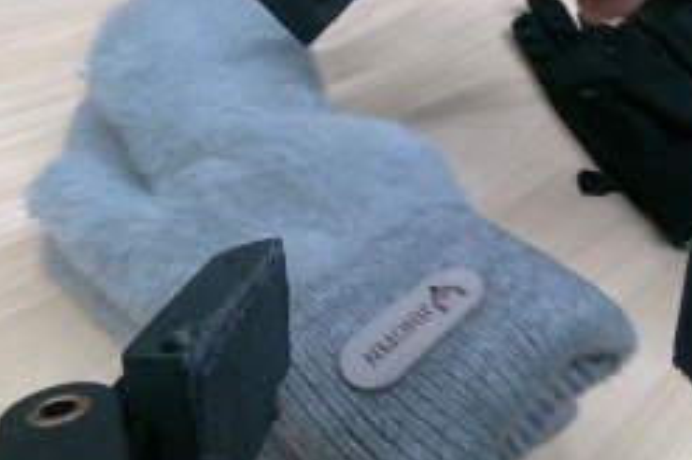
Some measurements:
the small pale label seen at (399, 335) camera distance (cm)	13.3
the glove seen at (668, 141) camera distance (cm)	29.8
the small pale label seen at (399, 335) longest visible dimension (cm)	3.6
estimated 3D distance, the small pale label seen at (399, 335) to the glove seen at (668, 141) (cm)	21.7
